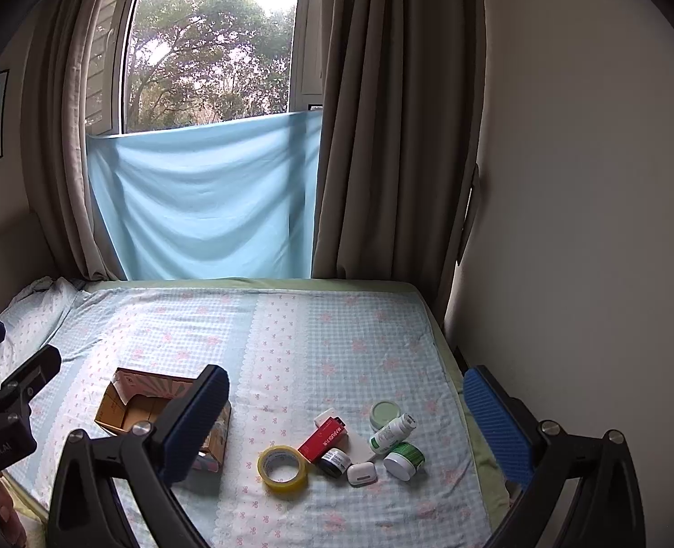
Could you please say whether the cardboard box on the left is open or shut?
The cardboard box is open at the top.
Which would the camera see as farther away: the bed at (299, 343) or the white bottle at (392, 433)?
the bed
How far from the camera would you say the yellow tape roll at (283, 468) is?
430 mm
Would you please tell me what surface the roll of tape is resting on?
It is resting on a bed covered with a patterned sheet.
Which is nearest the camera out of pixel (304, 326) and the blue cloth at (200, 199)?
pixel (304, 326)
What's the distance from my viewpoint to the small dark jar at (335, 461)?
414 mm
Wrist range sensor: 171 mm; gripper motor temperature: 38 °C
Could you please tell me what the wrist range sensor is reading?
It reads 171 mm.
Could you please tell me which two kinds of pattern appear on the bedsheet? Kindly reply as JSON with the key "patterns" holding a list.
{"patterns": ["checks", "flowers"]}
